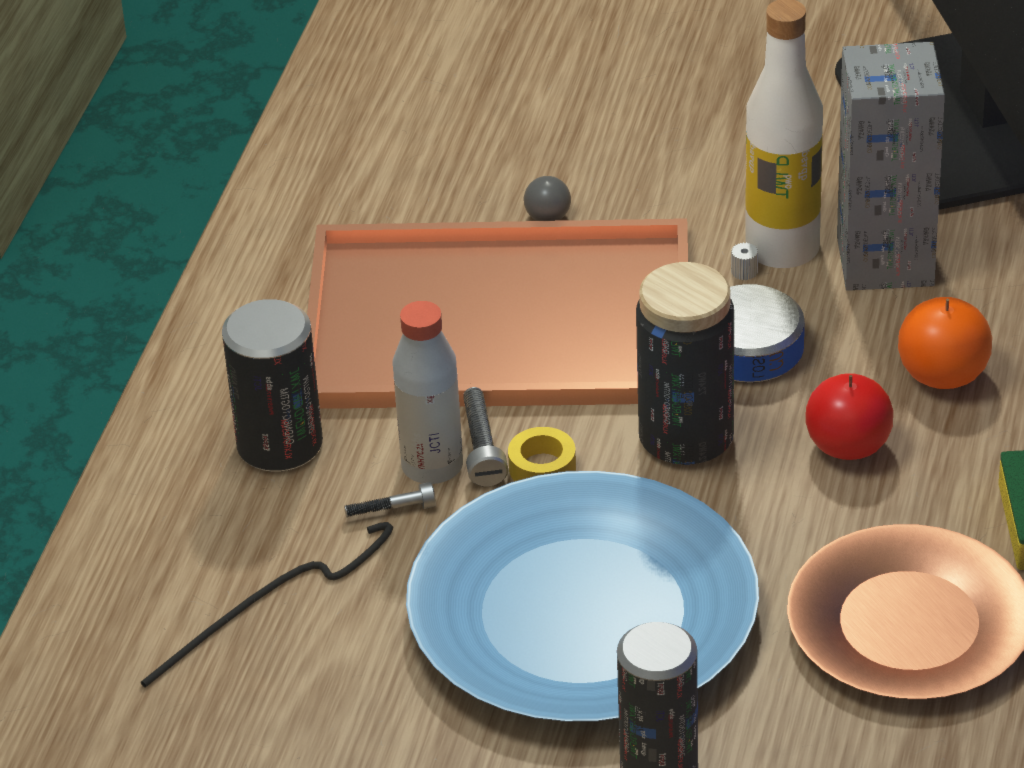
How far does pixel x=735, y=572 lie from the point of view of this shot in m? Leave out the unit. Answer: 2.44
How far does pixel x=166, y=745 lie from the point of view of this shot in m? Leave out the unit. Answer: 2.36
How far does pixel x=41, y=483 lie from the point of view of this shot in m? Leave out the unit. Answer: 3.96
How far does the bolt seen at x=395, y=501 lie from the point of view of this shot in m? Leave out the unit. Answer: 2.51
How far does the can seen at x=765, y=333 lie from the point of view of this shot in m? Leave out the unit. Answer: 2.61
